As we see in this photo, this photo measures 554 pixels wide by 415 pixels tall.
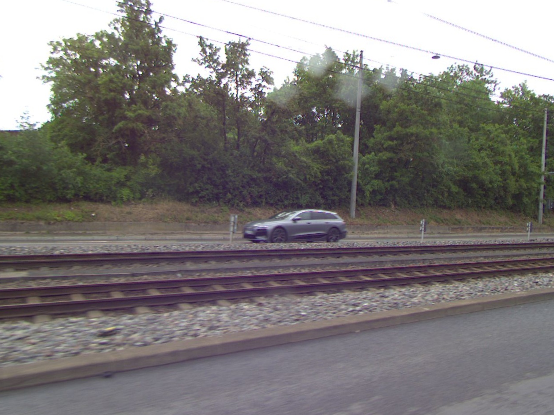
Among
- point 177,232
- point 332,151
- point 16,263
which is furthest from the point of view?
point 332,151

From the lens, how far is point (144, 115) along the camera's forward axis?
23.3 metres

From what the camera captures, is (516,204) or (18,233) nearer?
(18,233)

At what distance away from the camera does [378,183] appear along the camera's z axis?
111 feet

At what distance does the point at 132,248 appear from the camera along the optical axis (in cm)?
1275

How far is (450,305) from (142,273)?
18.9 ft

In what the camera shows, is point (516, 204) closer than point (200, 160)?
No

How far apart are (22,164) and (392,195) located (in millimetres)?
26029

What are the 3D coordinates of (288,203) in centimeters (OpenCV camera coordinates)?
(73, -27, 2941)

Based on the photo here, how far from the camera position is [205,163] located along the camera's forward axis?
26.0 meters

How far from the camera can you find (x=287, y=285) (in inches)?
311

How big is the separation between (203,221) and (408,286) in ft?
55.4

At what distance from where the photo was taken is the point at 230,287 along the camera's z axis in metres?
7.26

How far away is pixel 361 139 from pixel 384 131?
12.1 ft

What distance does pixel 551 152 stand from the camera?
52.2m

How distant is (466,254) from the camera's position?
15.2 m

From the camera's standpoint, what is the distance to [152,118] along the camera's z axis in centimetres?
2370

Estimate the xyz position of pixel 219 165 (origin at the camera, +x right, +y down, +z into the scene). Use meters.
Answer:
(-3.55, -2.50, 26.99)

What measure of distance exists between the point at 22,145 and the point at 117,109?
4.97 metres

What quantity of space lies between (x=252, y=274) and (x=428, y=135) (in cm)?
2799

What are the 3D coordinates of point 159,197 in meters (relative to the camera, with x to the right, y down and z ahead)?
(-6.76, -0.57, 24.87)

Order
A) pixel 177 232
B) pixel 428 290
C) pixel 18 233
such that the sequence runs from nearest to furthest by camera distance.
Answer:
pixel 428 290, pixel 18 233, pixel 177 232

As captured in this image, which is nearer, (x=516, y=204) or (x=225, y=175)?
(x=225, y=175)
